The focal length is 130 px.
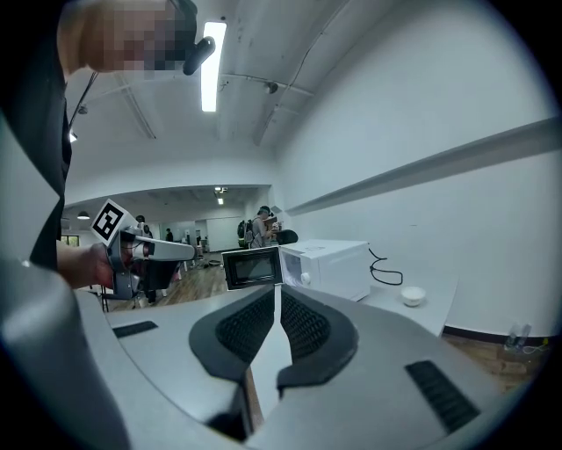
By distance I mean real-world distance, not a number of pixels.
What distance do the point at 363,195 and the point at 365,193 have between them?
0.103 ft

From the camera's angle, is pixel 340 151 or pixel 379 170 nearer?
pixel 379 170

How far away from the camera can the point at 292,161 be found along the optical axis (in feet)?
8.01

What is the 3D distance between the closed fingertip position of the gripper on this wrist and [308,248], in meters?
0.51

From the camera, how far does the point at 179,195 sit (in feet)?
15.55

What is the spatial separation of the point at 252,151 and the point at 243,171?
59.1cm

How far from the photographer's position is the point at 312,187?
201.7cm

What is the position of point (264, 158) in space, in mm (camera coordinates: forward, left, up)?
(3091, 353, 1546)

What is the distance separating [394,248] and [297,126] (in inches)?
94.60

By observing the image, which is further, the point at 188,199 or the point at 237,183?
the point at 188,199

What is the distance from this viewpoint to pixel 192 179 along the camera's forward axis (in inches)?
98.75

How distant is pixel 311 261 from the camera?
0.41 meters

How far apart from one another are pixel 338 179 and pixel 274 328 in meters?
1.60

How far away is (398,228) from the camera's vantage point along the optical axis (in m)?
1.01

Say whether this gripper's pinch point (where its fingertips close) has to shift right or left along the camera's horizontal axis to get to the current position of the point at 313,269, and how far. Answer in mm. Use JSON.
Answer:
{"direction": "right", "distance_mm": 121}

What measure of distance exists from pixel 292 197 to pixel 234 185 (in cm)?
136.5

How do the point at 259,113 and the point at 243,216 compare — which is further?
the point at 243,216

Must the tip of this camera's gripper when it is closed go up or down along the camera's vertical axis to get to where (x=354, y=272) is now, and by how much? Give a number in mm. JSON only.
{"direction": "down", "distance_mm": 153}

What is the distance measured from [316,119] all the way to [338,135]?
56.9 cm

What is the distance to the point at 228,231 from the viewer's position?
17.281 ft

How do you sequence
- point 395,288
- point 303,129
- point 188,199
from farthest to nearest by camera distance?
point 188,199, point 303,129, point 395,288

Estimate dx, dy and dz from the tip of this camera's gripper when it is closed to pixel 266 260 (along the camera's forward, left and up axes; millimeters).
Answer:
(706, 72, -195)

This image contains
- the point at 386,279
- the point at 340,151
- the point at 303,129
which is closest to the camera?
the point at 386,279

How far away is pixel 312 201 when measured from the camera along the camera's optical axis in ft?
7.00

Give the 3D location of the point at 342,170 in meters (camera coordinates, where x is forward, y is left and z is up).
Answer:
(1.418, -0.751, 0.591)

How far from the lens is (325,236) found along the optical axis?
6.691 ft

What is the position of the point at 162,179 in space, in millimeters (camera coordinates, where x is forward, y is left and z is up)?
(2248, 2529, 896)
